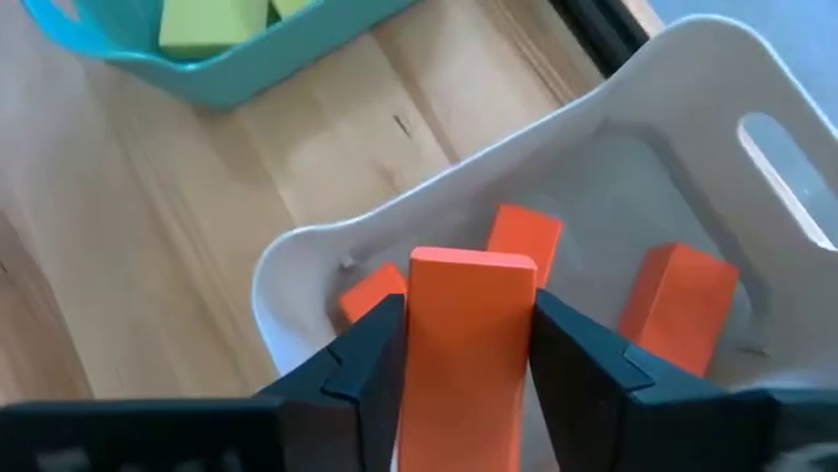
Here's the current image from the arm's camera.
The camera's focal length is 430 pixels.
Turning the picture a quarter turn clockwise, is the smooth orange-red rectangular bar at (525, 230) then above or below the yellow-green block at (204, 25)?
below
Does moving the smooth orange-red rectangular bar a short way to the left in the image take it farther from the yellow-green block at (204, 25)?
no
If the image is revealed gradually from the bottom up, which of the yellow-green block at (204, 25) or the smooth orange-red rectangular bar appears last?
the yellow-green block
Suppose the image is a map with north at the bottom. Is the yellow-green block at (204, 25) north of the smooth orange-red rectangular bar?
no
